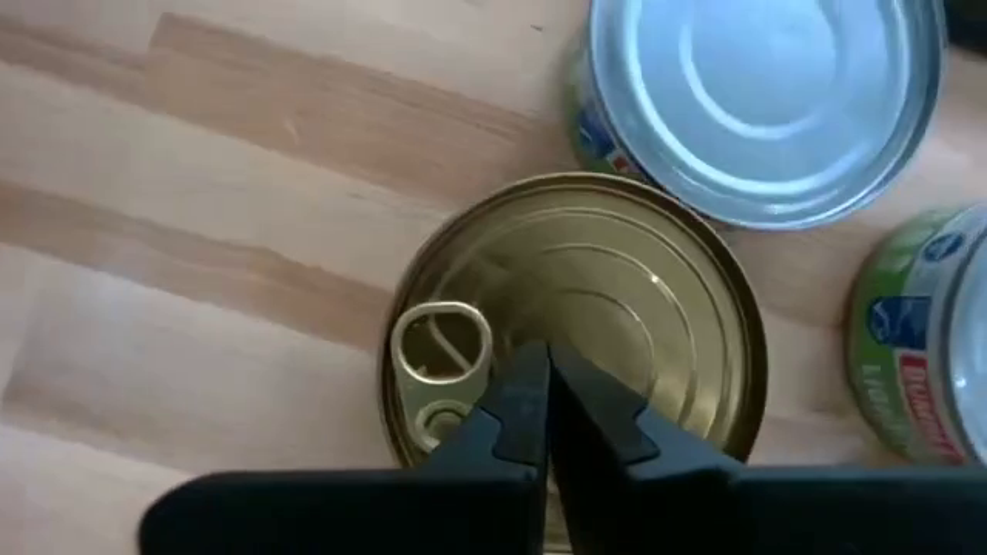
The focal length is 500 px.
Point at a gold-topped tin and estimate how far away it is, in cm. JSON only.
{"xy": [580, 262], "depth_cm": 10.9}
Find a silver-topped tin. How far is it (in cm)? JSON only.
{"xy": [756, 100], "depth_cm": 11.2}
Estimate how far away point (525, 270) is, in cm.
10.8
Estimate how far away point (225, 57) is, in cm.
13.3
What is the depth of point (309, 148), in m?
0.135
